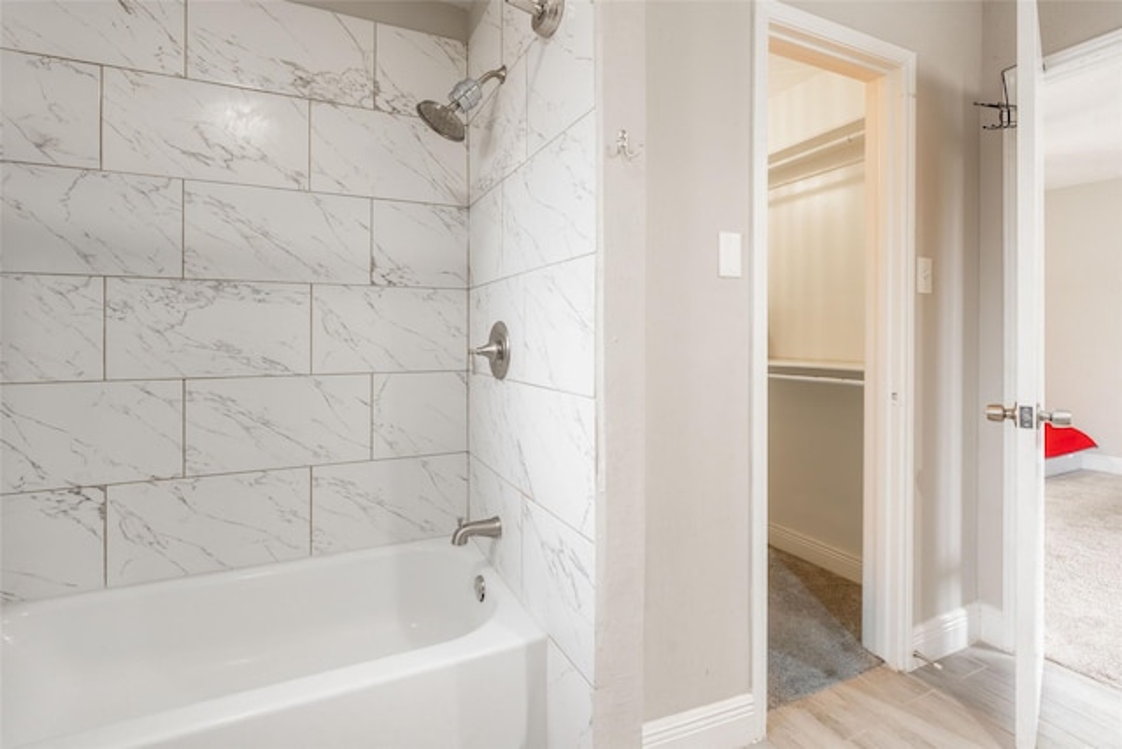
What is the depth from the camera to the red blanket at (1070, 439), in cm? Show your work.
Edges: (1044, 446), (1097, 446)
Physical span across the view ≈ 35.8 cm
Span in the image = 1097 - 1044 = 53 px
Focal length ≈ 560 px
Distance = focal length * physical span / span in the image = 560 * 35.8 / 53 = 378.3 cm
